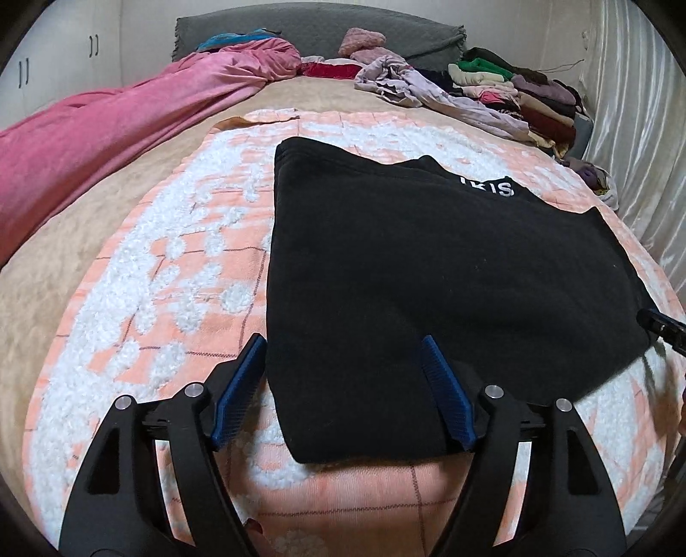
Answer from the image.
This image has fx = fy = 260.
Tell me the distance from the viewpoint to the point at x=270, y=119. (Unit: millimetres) 404mm
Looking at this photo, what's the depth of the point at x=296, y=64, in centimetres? 112.0cm
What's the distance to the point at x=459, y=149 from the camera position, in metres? 0.389m
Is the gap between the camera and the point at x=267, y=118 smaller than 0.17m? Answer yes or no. no
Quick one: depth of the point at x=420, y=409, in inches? 3.6in
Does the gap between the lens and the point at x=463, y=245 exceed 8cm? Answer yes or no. yes
